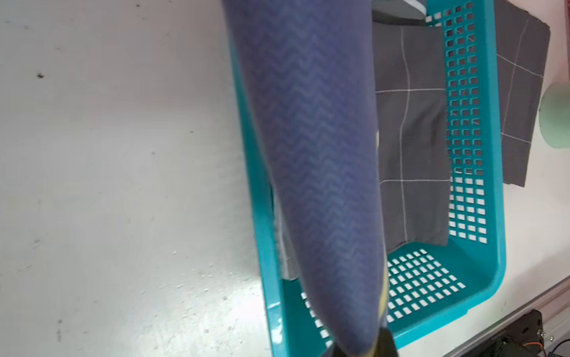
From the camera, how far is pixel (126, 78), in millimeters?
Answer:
331 mm.
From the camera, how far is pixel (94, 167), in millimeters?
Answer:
334 mm.
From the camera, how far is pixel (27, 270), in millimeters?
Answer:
333 mm.
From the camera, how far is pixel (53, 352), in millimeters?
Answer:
346 mm.
